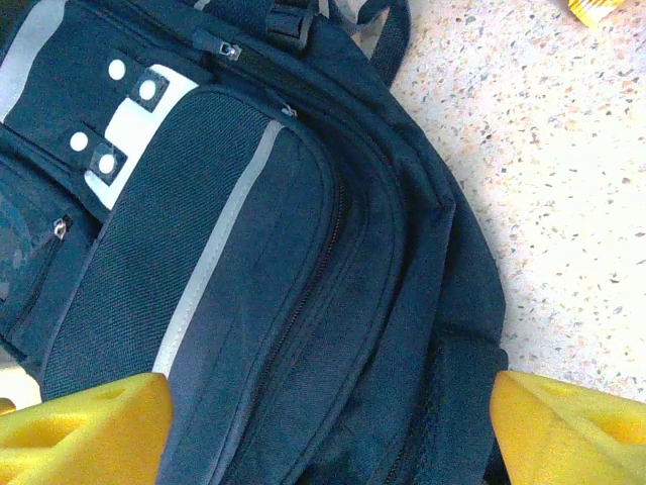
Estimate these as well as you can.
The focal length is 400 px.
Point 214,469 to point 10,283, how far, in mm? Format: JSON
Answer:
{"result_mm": 248}
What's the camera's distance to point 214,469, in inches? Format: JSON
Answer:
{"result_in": 7.6}
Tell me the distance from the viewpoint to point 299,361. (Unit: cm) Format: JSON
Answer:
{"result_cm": 18.3}
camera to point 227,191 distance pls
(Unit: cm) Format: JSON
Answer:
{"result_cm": 20.5}
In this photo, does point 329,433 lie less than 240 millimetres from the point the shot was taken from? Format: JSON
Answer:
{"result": true}
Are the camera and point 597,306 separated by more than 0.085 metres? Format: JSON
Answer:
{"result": true}
